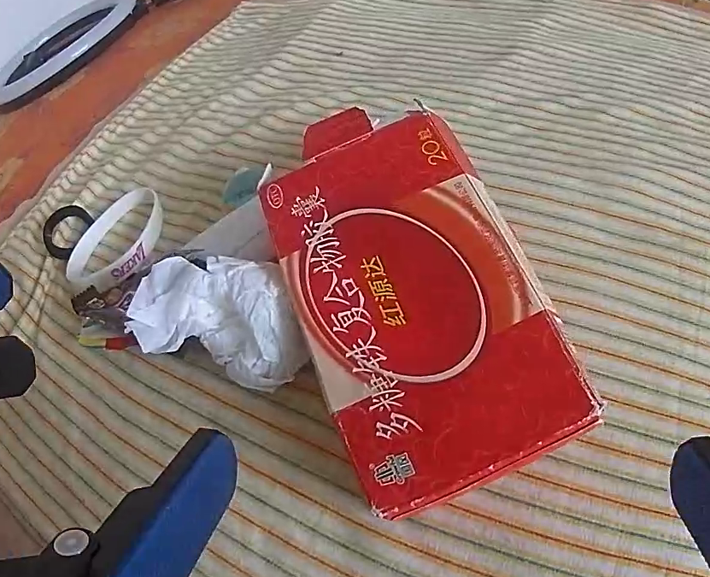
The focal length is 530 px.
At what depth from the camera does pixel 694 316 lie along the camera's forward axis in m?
0.178

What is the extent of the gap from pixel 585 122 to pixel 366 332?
0.597 feet

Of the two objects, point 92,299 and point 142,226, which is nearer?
point 92,299

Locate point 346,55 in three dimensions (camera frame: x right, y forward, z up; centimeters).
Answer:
(-1.1, 34.7, 16.4)

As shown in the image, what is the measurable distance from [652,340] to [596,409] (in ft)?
0.201

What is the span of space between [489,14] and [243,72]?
0.190m

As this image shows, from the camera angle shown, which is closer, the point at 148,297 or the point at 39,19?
the point at 148,297

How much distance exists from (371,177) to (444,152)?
2.9cm

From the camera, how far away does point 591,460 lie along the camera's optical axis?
6.20 inches

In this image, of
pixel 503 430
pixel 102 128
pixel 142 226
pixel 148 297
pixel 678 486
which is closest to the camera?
pixel 678 486

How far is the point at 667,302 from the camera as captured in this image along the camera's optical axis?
18.5 cm

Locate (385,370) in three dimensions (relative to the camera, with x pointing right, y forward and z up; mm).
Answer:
(9, 164, -26)

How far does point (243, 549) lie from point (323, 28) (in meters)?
0.358

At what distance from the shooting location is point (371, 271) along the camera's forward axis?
177 millimetres

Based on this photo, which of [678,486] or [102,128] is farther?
[102,128]

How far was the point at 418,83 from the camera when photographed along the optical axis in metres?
0.305

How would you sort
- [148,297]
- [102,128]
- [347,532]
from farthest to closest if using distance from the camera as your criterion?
[102,128] → [148,297] → [347,532]

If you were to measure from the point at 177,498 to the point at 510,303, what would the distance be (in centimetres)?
11.2

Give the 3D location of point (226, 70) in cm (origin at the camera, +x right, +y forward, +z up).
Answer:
(-10.6, 38.0, 16.8)

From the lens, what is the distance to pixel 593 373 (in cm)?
17.6

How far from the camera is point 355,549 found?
0.162 m

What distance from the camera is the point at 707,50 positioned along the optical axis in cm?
28.0

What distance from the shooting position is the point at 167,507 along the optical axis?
8.5 centimetres
